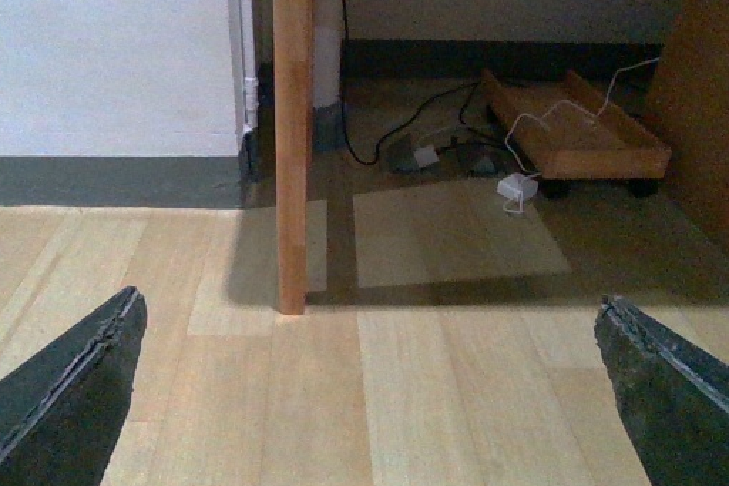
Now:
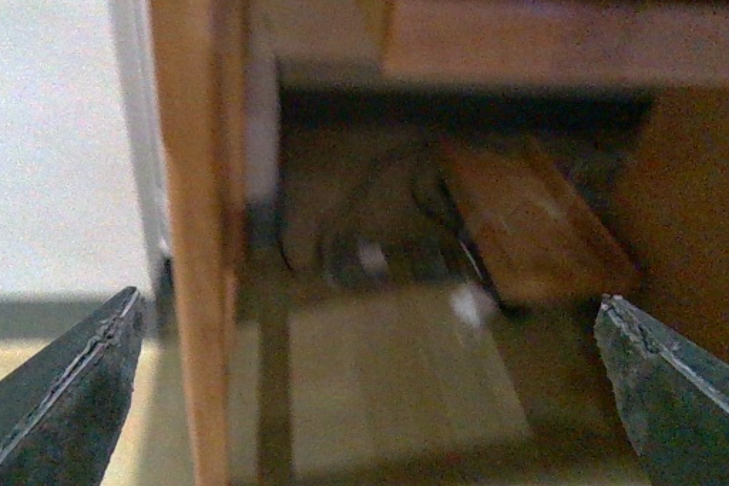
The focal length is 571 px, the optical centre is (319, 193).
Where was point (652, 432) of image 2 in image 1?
on the gripper
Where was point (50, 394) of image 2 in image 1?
on the gripper
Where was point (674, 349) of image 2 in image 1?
on the gripper
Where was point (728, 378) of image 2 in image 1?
on the gripper
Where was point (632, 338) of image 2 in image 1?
on the gripper
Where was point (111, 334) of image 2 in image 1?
on the gripper
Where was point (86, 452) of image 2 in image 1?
on the gripper
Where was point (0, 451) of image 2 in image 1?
on the gripper
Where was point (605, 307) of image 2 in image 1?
on the gripper
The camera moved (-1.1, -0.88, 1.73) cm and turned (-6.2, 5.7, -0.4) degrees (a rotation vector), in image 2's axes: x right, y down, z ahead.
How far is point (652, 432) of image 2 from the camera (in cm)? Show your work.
Match in image 1: it moves with the camera, so can't triangulate
Estimated depth ≈ 8.7 cm
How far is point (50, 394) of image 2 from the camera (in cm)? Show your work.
Match in image 1: it moves with the camera, so can't triangulate
Estimated depth ≈ 7.2 cm
